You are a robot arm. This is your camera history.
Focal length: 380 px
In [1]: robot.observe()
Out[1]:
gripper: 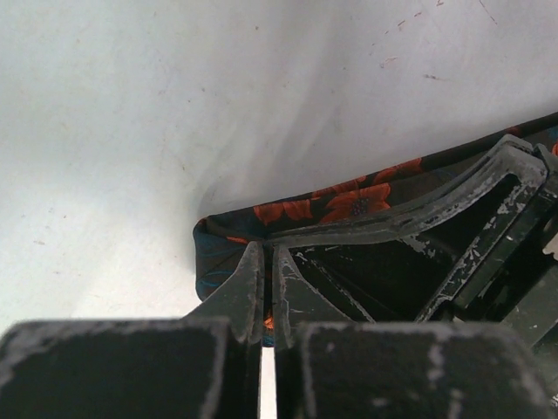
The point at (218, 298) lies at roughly 9.0 centimetres from the camera.
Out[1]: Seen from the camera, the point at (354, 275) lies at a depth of 14.6 centimetres.
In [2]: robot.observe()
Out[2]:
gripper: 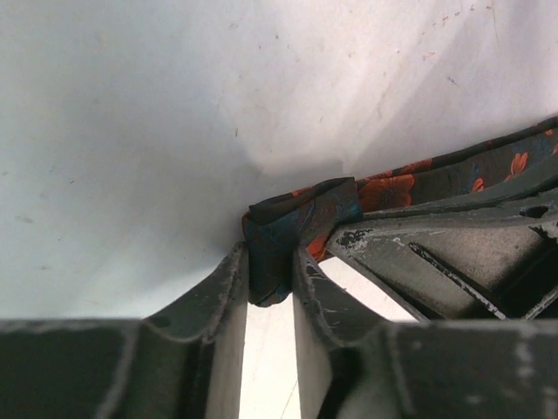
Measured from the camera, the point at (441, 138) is 22.7 centimetres away.
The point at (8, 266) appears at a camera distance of 10.0 centimetres.
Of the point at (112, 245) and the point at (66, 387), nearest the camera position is the point at (66, 387).
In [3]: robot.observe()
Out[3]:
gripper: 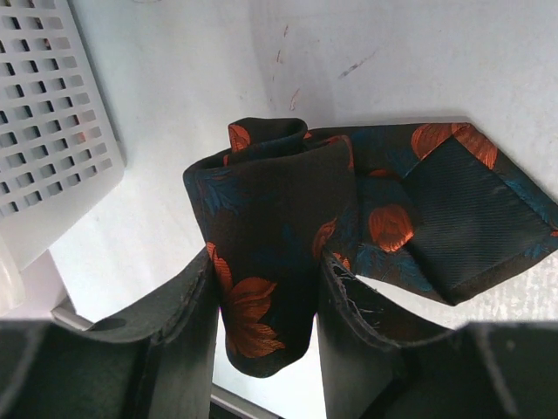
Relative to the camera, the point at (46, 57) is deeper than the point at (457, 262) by 4.6 centimetres.
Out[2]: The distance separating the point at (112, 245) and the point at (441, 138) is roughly 19.4 centimetres.
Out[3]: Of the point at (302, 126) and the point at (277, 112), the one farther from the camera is the point at (277, 112).
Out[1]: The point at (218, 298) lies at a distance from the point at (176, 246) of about 9.9 centimetres.
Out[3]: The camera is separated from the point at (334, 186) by 12.5 centimetres.
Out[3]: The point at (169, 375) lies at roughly 6.2 centimetres from the camera.
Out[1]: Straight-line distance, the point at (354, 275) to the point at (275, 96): 9.3 centimetres.
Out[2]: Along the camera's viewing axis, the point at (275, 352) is 18.8 centimetres out.
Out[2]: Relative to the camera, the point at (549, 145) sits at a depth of 32.1 centimetres.
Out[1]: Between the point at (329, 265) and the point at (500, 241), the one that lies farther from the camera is the point at (329, 265).
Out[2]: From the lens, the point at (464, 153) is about 24.2 centimetres away.
